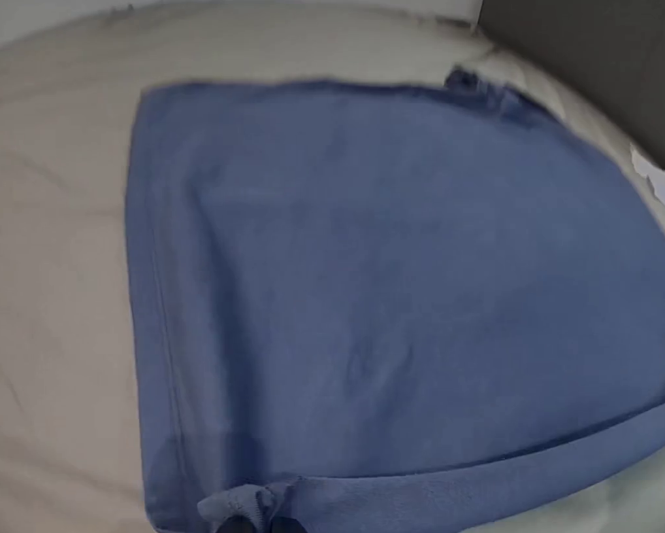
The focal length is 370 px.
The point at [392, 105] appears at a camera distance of 17.2 inches.
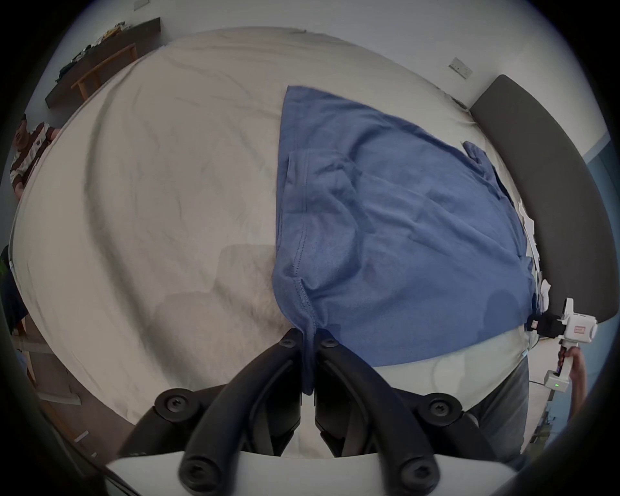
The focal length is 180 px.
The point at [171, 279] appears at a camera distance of 4.4 inches.
